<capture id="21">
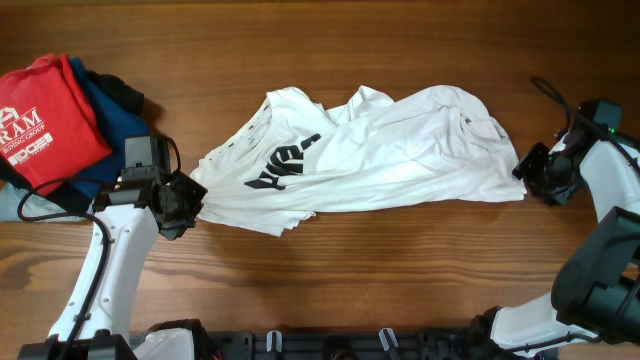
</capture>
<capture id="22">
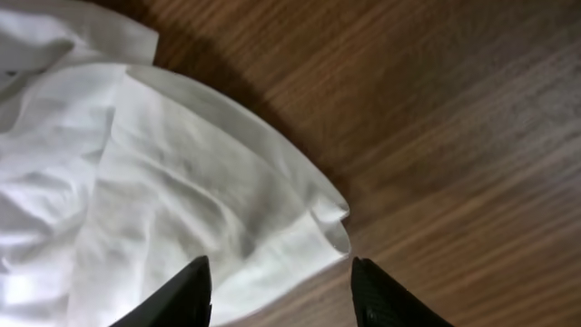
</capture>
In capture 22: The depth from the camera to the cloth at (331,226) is 0.129 m.
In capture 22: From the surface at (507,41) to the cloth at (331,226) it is 0.095 m.
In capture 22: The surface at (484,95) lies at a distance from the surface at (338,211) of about 0.071 m.
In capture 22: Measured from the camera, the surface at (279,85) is 0.117 m away.
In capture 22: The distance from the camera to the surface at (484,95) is 0.109 m.
